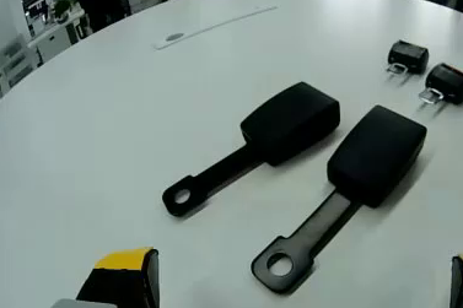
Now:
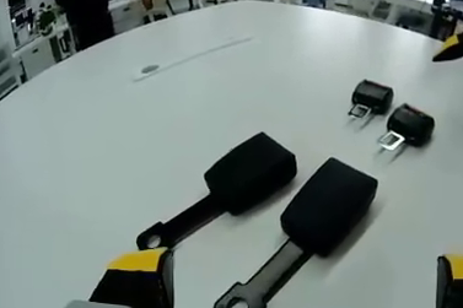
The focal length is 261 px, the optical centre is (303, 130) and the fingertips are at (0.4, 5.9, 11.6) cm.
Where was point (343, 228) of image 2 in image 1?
[392, 178]
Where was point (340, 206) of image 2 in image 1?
[390, 154]
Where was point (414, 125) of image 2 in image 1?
[453, 83]
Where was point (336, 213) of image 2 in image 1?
[387, 159]
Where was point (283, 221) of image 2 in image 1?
[329, 169]
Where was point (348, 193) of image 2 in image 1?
[397, 140]
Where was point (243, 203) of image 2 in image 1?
[283, 153]
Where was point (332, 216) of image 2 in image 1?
[383, 162]
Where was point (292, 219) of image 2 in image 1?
[339, 167]
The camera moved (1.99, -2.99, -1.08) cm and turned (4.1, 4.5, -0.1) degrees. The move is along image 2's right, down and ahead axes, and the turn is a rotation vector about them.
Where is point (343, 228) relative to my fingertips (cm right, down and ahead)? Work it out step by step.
In image 1: (392, 178)
Lens distortion: too large to triangulate
Depth by eye: about 17.9 cm
Right of the camera: about 2.9 cm
Down from the camera: about 7.1 cm
From the fingertips = (right, down, depth) - fingertips = (2.9, 7.1, 17.9) - (0.4, 5.9, 11.6) = (2.5, 1.2, 6.3) cm
Is that point where the fingertips would close? no
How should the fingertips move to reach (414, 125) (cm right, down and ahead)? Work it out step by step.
In image 1: (453, 83)
Lens distortion: too large to triangulate
Depth by eye: about 28.3 cm
Right of the camera: about 12.9 cm
Down from the camera: about -0.6 cm
From the fingertips = (right, down, depth) - fingertips = (12.9, -0.6, 28.3) - (0.4, 5.9, 11.6) = (12.5, -6.5, 16.7) cm
Is that point where the fingertips would close? no
